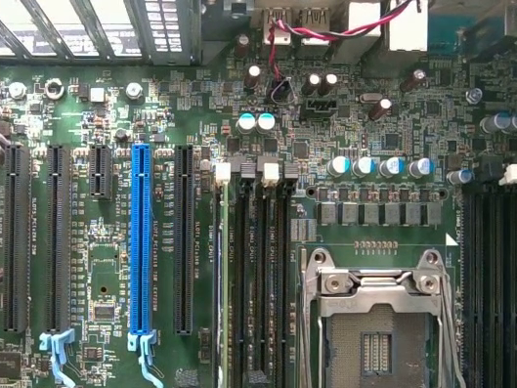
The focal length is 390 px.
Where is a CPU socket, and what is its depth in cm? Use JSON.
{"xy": [375, 342], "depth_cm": 19.1}
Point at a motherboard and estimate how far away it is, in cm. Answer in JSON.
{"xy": [102, 265], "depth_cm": 19.3}
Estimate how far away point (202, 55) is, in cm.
19.5
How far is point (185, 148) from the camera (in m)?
0.186
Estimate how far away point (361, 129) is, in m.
0.195
